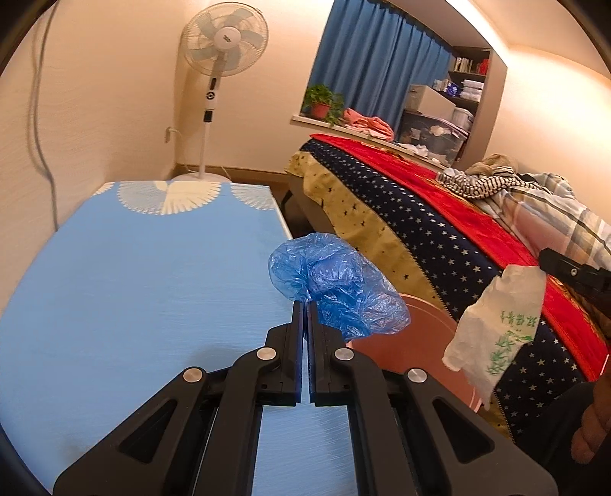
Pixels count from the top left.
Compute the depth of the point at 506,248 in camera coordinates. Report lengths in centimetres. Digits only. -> 34.2
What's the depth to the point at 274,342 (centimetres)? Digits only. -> 8.9
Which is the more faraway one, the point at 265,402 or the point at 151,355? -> point at 151,355
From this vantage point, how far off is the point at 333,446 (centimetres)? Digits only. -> 15.7
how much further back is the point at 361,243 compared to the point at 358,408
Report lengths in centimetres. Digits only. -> 55.9
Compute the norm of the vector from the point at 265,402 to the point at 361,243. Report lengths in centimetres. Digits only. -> 57.5
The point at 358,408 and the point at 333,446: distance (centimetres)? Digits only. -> 16.8
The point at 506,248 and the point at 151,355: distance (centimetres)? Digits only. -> 58.7
